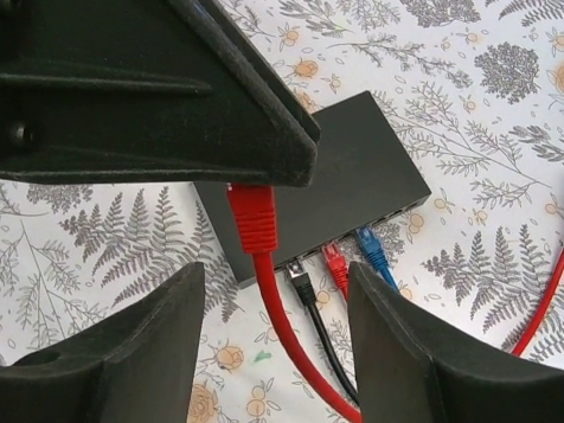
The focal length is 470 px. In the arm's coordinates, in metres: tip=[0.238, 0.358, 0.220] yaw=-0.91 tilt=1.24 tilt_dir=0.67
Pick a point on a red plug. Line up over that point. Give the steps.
Red plug: pixel (335, 260)
Going straight down, the gripper lands at: (275, 274)
Offset right in the image: about 0.035 m
Offset up in the image: about 0.055 m
Image right, in the arm's axes = (cos(yaw), sin(yaw)) = (cos(-0.91), sin(-0.91)) = (0.614, -0.790)
Image up, in the arm's axes = (-sin(yaw), cos(yaw)) = (0.790, 0.614)
Move = offset right * image right + offset up * image up = 0.035 * (0.614, -0.790) + 0.055 * (0.790, 0.614) = (0.065, 0.006) m
Goal = tip + move = (0.238, 0.358) + (0.065, 0.006) = (0.303, 0.364) m
Distance to move = sqrt(0.065^2 + 0.006^2) = 0.065 m
Lined up already (within 0.02 m)? 0.065 >= 0.02, so no
